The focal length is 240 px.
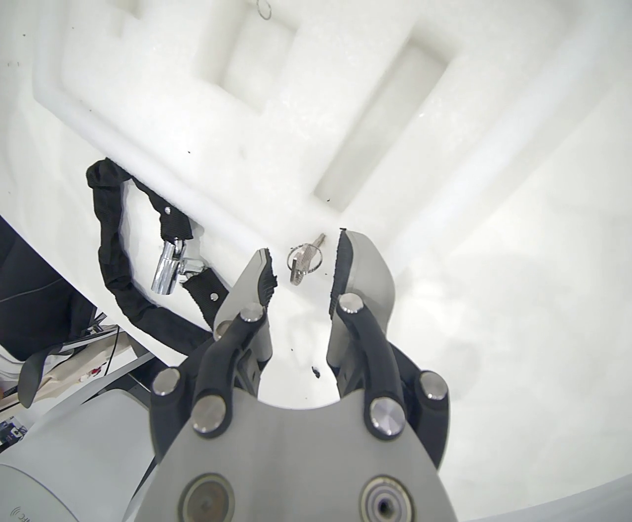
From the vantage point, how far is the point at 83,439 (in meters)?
0.33

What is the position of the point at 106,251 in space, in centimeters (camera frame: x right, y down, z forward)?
(-21.1, -0.2, 24.2)

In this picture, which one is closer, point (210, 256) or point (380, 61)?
point (380, 61)

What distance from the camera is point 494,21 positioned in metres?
0.09

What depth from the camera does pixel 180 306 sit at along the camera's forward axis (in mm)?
270

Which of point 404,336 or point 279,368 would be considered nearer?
point 404,336

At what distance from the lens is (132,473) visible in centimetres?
34.3

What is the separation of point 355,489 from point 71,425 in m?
0.52

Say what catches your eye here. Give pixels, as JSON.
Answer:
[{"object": "black fabric-sleeved chain lock", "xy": [108, 257]}]

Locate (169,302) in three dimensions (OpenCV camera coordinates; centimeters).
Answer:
(-16.0, 5.8, 27.3)

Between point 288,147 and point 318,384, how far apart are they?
240 millimetres

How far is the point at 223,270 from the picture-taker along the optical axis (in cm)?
22.9

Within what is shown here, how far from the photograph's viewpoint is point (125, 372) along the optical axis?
1.712ft

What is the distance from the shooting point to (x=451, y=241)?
131 mm

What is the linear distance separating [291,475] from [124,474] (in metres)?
0.50

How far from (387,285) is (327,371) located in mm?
195

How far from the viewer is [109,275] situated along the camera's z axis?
0.26m

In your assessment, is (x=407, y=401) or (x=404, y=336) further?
(x=404, y=336)
